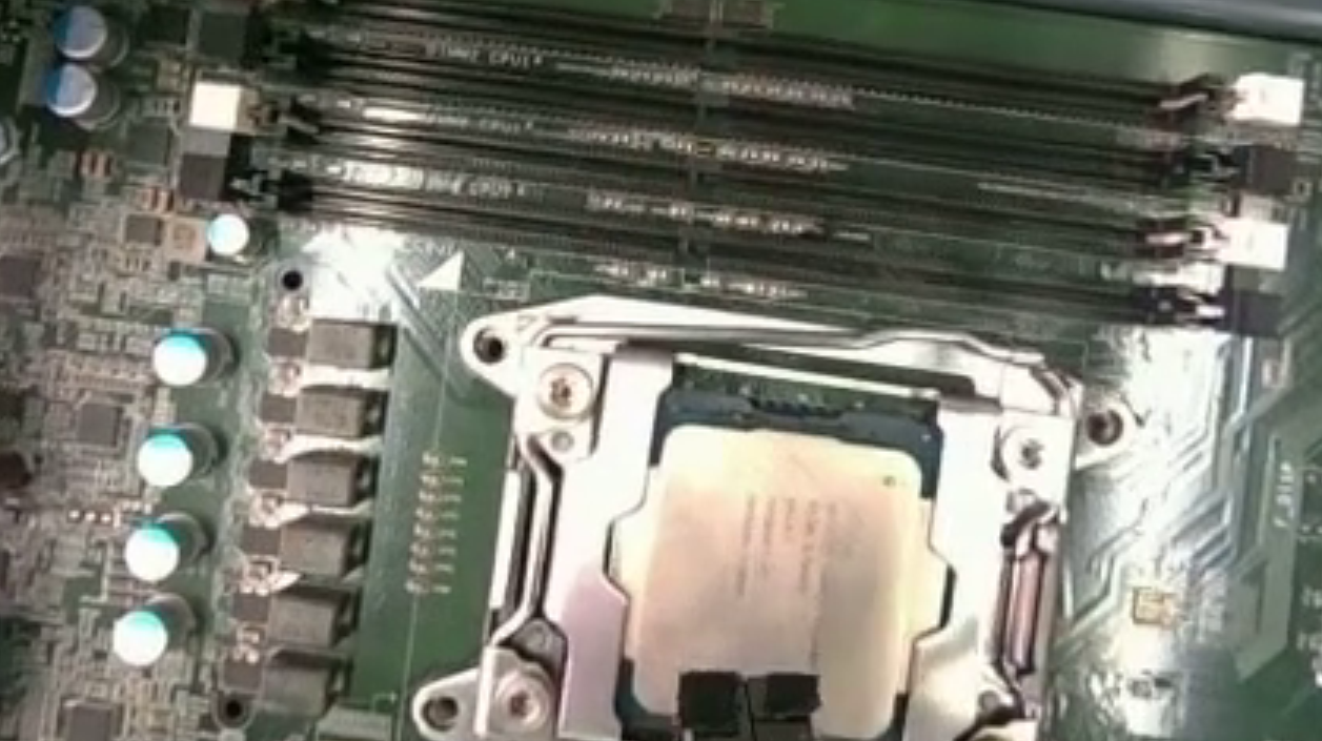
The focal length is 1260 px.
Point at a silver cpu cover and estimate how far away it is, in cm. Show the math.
Position in the image: (866, 550)
Endpoints: (500, 544), (1056, 597)
Apparent size = sqrt((1056 - 500)^2 + (597 - 544)^2) = 559 px
True size ≈ 8.3 cm
Distance = focal length * true size / apparent size = 1260 * 8.3 / 559 = 18.7 cm
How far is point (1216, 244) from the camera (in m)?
0.18
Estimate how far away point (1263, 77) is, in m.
0.17
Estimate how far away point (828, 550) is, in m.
0.18
